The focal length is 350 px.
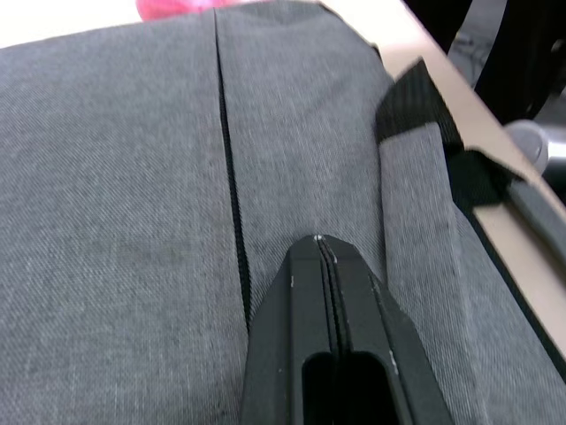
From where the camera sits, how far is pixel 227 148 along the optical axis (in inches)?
4.50

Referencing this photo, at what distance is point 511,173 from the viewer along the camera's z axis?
15.9 cm

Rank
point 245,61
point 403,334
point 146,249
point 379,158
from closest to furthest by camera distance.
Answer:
point 403,334
point 146,249
point 379,158
point 245,61

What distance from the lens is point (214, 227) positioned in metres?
0.095

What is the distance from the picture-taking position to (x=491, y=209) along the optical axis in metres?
0.149

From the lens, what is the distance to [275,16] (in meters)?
0.183

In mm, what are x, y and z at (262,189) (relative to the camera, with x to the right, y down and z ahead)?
(-6, -6, 102)

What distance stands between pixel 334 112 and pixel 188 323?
0.086 metres

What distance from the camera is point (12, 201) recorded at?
102mm

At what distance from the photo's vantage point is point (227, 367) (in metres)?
0.074

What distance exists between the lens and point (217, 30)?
0.167 metres

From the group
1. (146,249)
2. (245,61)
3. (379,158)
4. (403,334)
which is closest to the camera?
(403,334)

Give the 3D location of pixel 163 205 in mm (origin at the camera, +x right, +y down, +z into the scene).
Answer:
(-34, -2, 99)

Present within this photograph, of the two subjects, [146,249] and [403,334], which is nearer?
[403,334]

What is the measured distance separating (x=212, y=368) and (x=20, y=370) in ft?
0.137

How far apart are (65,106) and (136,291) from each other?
84 millimetres

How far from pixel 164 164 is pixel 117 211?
0.021m

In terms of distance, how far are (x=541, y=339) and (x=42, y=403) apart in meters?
0.117

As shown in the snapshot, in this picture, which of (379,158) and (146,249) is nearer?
(146,249)

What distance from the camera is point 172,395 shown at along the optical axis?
71mm

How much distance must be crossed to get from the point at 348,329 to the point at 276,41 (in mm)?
144

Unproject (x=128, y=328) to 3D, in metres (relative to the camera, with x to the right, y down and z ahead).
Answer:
(-0.036, 0.027, 0.081)

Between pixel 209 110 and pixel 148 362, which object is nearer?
pixel 148 362
